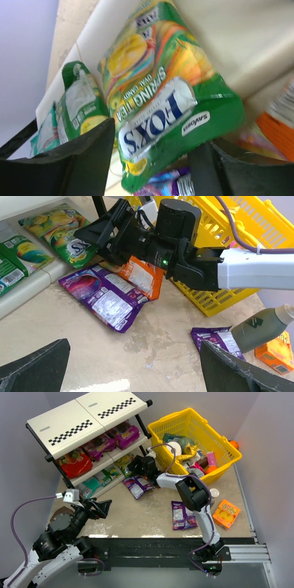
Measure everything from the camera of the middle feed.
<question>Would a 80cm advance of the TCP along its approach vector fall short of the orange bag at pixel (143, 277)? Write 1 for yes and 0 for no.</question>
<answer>0</answer>
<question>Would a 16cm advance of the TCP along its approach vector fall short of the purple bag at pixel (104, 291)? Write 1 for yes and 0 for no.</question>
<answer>1</answer>
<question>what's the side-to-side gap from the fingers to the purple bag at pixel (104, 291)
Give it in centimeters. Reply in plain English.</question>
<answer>Roughly 7.4cm left.</answer>
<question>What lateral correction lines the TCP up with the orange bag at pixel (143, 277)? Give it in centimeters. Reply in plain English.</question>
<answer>0.2cm right, approximately.</answer>
